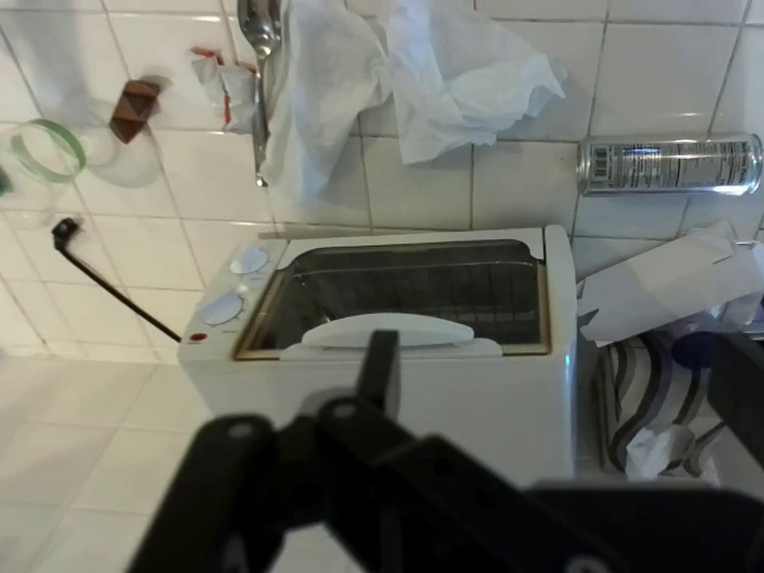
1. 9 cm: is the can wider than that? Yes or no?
No.
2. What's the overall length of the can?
Approximately 16.6 cm.
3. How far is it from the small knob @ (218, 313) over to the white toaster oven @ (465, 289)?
Approximately 24.8 cm.
